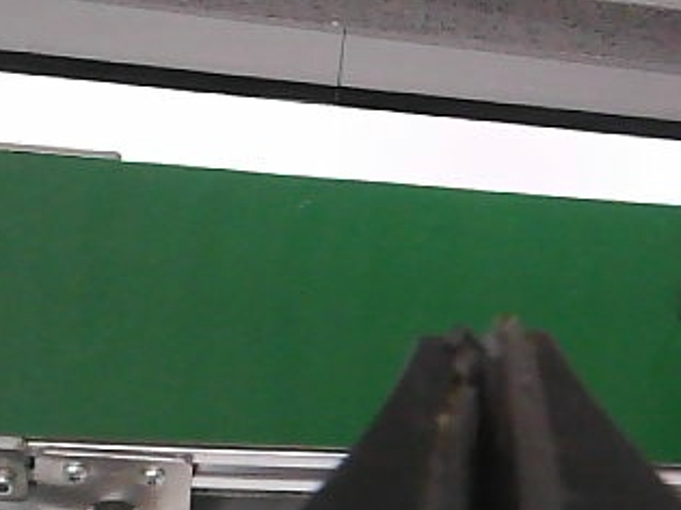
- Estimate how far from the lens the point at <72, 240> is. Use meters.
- 0.435 meters
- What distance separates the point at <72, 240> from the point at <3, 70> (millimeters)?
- 249 millimeters
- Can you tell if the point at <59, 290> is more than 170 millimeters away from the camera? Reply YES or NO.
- YES
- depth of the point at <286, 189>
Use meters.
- 0.469 meters
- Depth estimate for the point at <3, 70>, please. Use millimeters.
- 643 millimeters
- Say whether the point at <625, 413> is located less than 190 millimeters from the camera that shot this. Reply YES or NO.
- NO
